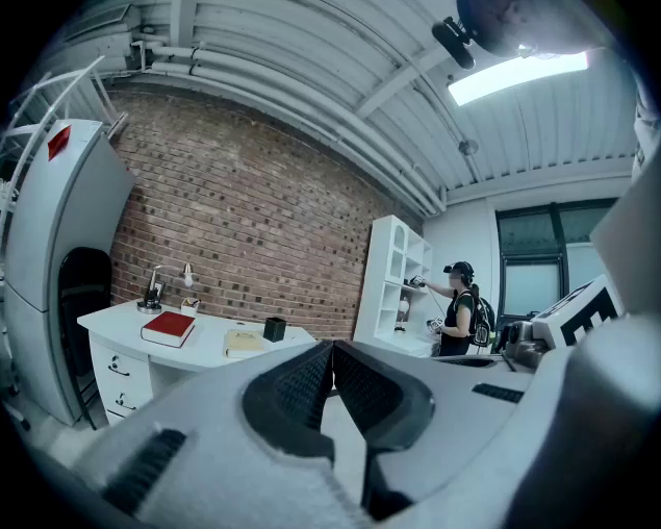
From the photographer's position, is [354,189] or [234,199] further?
[354,189]

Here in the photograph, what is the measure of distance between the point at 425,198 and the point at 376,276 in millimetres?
1432

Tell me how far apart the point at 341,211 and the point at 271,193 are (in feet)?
2.249

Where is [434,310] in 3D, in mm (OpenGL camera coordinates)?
(1353, -604, -1783)

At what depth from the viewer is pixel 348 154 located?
1.527m

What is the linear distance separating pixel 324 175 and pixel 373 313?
54.24 inches

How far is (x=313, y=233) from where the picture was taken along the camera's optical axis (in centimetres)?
133.0

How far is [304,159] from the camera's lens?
50.80 inches

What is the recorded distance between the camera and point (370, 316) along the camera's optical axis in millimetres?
1362

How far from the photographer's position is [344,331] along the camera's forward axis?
1469 millimetres

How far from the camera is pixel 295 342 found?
866 mm

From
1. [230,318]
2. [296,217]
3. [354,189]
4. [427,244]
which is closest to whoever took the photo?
[230,318]

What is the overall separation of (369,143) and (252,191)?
1.216 m

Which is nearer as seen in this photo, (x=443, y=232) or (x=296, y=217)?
(x=296, y=217)

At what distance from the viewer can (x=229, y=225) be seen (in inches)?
38.38

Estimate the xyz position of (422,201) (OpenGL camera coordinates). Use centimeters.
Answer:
(128.4, 88.8, -193.9)

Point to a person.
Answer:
(461, 312)

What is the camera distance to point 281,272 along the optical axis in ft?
3.848
